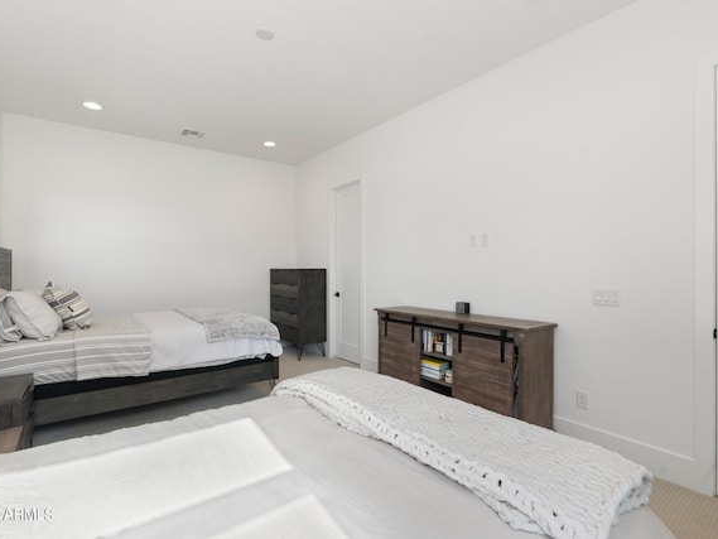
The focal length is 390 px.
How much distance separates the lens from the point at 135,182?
4.66m

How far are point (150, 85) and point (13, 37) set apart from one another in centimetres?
88

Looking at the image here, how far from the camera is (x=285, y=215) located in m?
5.82

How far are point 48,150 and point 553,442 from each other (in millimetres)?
5198

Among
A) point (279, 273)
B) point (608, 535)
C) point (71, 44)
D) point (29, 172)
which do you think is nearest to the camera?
point (608, 535)

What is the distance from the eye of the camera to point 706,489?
6.64ft

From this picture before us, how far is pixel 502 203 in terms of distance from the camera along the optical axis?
2986 millimetres

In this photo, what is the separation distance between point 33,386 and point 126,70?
2.39 metres

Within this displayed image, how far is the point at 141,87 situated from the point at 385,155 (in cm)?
230

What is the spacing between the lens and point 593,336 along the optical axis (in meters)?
2.47

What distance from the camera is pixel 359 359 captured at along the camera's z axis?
4.63 meters

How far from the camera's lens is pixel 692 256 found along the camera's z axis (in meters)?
2.07

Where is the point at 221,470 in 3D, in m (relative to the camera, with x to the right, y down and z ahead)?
(-0.36, 0.53, 1.03)

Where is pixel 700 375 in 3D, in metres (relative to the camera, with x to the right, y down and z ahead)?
(1.83, 0.57, 2.04)

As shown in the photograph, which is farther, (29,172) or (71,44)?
(29,172)

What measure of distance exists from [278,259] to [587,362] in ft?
14.1

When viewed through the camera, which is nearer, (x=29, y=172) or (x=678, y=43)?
(x=678, y=43)

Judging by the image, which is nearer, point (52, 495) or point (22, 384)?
point (52, 495)

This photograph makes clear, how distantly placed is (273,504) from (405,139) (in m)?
3.57

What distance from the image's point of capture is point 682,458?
211cm

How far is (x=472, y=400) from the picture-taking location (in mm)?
2731

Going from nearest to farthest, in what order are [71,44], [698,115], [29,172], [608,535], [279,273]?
1. [608,535]
2. [698,115]
3. [71,44]
4. [29,172]
5. [279,273]

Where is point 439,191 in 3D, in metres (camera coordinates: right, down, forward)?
(0.73, -0.71, 3.51)
